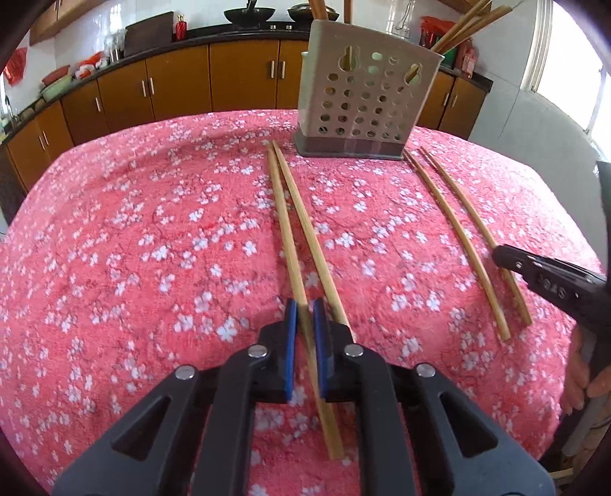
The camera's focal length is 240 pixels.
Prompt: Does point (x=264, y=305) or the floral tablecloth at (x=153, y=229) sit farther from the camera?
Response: The floral tablecloth at (x=153, y=229).

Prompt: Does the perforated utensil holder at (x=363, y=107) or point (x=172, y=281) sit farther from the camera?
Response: The perforated utensil holder at (x=363, y=107).

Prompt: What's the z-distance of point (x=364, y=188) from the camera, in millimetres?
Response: 195mm.

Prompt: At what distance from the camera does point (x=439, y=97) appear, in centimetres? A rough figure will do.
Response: 112cm.

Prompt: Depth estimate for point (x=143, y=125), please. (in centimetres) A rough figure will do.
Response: 26cm.

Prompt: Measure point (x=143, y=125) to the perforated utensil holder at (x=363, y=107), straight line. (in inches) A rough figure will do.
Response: 12in.

